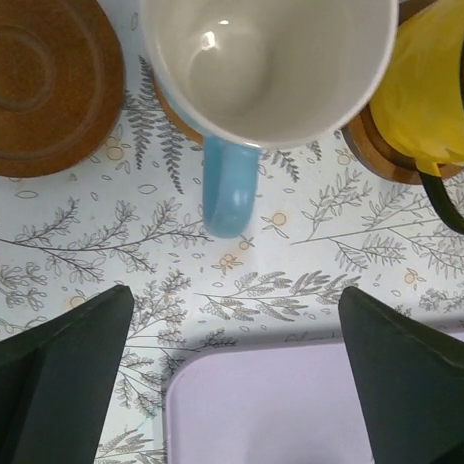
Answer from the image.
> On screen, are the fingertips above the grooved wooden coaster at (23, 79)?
No.
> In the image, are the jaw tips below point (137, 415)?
No.
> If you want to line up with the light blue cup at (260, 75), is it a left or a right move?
Right.
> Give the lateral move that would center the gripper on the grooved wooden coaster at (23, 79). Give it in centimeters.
11.0 cm left.
